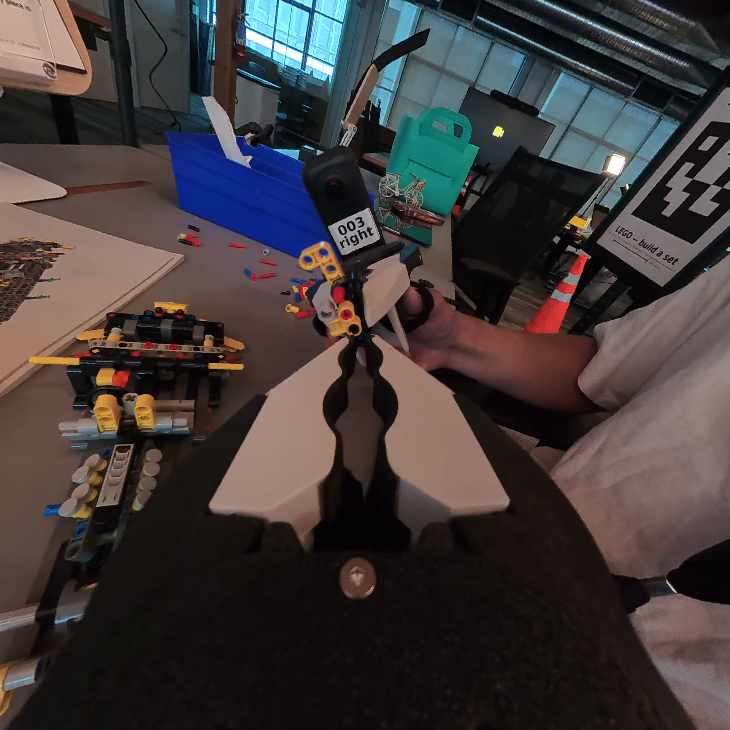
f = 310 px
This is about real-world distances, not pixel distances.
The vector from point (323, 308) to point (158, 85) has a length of 596.6 centimetres.
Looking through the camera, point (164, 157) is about 66.9 centimetres away.
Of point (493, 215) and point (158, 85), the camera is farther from point (158, 85).
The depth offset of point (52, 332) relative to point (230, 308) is -10.6 centimetres.
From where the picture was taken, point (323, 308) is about 13.6 centimetres away.
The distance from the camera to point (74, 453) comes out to 18.8 centimetres.
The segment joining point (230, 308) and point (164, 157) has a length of 58.0 centimetres.
